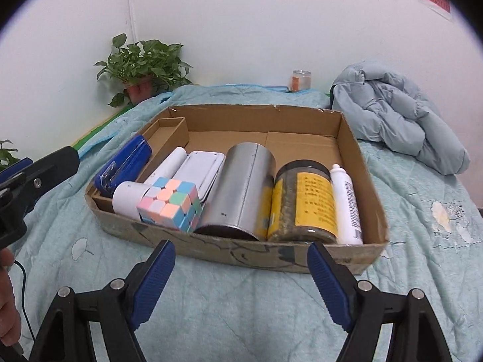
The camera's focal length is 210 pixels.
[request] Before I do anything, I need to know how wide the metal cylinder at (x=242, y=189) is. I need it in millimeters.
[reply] 76 millimeters or so.
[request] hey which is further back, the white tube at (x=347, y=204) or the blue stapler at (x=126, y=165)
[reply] That would be the blue stapler.
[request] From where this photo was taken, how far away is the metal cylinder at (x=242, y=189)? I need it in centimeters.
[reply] It's about 24.3 centimeters away.
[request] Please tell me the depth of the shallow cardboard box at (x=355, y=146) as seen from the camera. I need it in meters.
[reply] Somewhere near 0.324 meters.
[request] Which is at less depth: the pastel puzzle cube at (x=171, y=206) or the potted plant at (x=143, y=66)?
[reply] That's the pastel puzzle cube.
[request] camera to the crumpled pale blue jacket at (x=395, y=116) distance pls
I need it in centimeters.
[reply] It's about 41.3 centimeters away.
